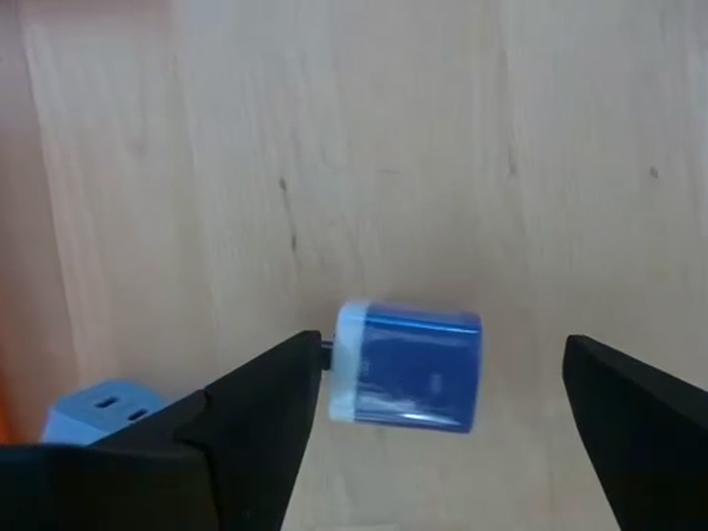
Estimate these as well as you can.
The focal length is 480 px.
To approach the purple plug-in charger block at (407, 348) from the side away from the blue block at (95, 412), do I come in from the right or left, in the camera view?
Right
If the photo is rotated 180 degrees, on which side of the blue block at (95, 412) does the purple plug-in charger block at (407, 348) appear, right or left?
Left
